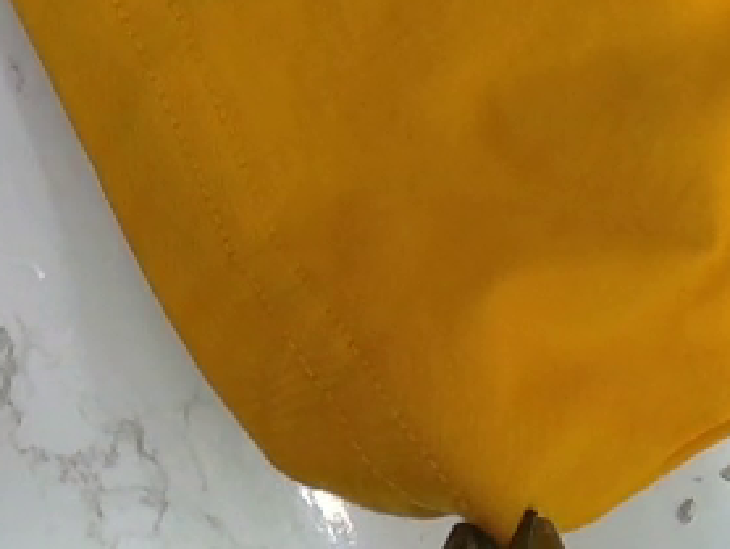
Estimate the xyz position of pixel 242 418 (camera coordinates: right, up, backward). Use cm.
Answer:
(-2.0, -2.4, -17.4)

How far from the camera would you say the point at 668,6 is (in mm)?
161

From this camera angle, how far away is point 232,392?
0.567 ft

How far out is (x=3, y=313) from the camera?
17.3 cm

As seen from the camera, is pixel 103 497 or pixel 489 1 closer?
pixel 489 1

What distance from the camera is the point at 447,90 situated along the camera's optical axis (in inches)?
6.49

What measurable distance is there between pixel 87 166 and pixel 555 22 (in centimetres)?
7.5

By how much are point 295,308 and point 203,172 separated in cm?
2.5

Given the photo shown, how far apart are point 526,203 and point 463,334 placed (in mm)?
24

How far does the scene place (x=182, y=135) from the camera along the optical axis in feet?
0.540

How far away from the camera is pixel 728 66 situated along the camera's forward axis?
162 millimetres

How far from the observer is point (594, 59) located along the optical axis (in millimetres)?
163

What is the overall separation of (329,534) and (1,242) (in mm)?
73

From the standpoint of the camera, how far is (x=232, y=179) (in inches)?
6.56

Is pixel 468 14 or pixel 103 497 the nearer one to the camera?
pixel 468 14

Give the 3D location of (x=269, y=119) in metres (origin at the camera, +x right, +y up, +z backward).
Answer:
(-0.014, 0.023, -0.165)

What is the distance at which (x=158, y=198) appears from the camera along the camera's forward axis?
166mm

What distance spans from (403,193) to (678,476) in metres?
0.076

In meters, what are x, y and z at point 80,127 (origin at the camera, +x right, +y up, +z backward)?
(-0.041, 0.021, -0.163)
